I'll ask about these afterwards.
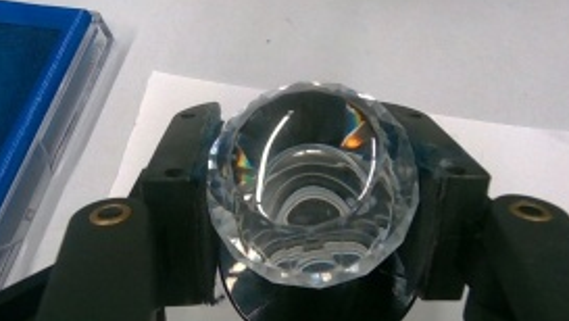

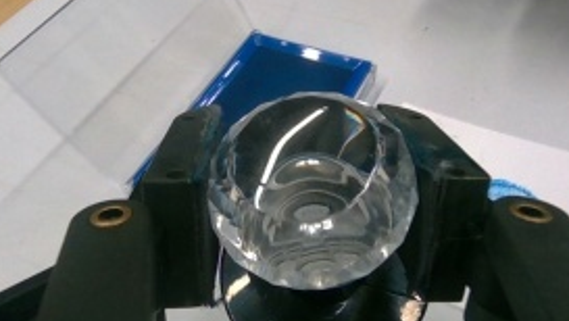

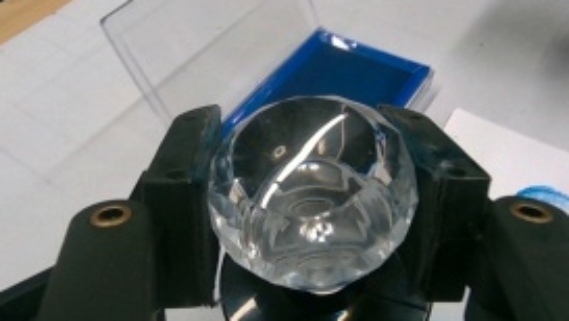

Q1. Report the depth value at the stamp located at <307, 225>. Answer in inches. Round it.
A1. 3

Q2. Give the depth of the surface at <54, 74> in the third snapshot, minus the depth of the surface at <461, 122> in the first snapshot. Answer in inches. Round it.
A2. 8

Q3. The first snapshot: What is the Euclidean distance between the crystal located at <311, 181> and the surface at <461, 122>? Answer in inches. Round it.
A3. 3

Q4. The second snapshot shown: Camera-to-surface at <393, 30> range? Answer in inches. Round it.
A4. 12

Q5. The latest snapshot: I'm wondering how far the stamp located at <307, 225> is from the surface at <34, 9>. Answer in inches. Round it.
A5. 17

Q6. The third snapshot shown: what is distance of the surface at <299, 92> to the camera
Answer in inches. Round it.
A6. 11

